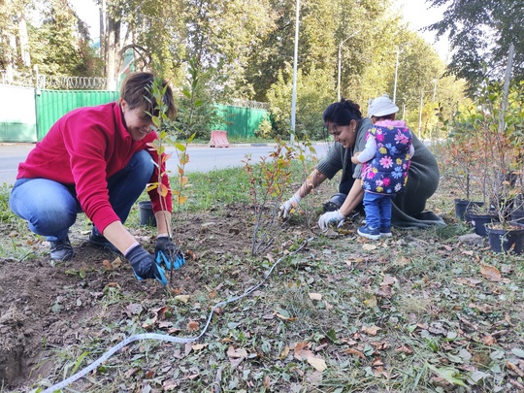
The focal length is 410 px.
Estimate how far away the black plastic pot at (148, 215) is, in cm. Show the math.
Edge pixels: (146, 200), (148, 226)
Physical size ≈ 21.2 cm
Size in the image = √((148 − 146)² + (226 − 200)²) = 26 px
Distance = focal length × physical size / size in the image = 410 × 21.2 / 26 = 334.3 cm
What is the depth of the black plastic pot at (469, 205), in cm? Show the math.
Edge pixels: (454, 204), (483, 204)
Physical size ≈ 25.0 cm
Size in the image = 483 − 454 = 29 px
Distance = focal length × physical size / size in the image = 410 × 25.0 / 29 = 353.4 cm
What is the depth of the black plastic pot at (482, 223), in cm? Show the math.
Edge pixels: (469, 217), (498, 217)
Physical size ≈ 21.1 cm
Size in the image = 498 − 469 = 29 px
Distance = focal length × physical size / size in the image = 410 × 21.1 / 29 = 298.3 cm
